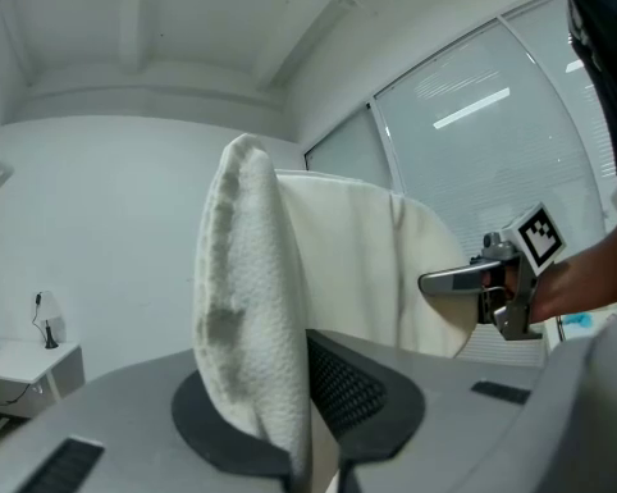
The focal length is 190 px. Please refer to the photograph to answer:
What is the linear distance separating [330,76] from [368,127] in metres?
0.90

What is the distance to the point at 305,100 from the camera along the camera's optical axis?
1988 millimetres

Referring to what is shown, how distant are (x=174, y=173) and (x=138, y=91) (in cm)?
120.1

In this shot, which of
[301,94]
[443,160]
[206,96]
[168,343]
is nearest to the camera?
[443,160]

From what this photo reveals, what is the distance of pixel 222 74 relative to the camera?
1743mm

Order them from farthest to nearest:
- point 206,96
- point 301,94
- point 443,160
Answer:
1. point 301,94
2. point 206,96
3. point 443,160

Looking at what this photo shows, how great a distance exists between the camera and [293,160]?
2042 mm

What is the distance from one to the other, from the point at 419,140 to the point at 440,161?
0.732 ft

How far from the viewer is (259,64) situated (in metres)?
1.81

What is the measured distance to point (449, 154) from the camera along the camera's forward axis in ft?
3.27

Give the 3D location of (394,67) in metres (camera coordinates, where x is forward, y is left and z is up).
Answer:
(1.132, -0.727, 1.417)

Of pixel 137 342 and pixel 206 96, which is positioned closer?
pixel 137 342

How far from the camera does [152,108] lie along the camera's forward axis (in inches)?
52.31

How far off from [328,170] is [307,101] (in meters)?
1.00

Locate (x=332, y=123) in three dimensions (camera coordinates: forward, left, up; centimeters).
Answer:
(168.4, -24.9, 119.8)

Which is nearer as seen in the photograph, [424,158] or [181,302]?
[424,158]

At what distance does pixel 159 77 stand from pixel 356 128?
2210 millimetres

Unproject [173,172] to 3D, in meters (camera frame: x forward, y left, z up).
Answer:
(1.327, 1.125, 0.618)

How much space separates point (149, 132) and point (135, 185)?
1.715 ft

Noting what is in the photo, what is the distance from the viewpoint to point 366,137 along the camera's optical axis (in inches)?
56.89

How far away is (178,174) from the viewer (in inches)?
53.21

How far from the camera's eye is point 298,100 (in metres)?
2.08

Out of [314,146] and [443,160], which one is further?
[314,146]
